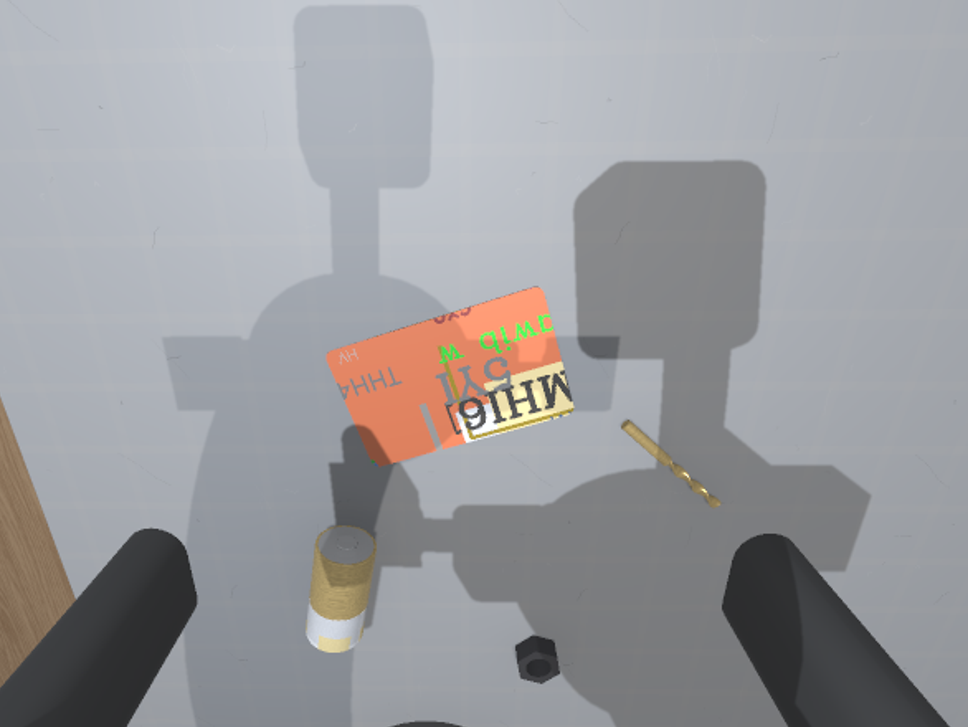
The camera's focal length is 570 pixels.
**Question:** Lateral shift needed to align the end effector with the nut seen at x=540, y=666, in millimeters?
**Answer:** right 42

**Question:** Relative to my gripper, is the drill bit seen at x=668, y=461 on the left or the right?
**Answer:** right

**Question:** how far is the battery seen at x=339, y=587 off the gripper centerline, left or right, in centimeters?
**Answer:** left 4.8

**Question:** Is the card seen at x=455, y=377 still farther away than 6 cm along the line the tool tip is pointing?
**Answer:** yes

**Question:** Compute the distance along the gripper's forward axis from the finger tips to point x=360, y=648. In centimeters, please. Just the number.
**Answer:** 12.3

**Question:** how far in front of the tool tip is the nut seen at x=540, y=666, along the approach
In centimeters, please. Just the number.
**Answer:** 11.9

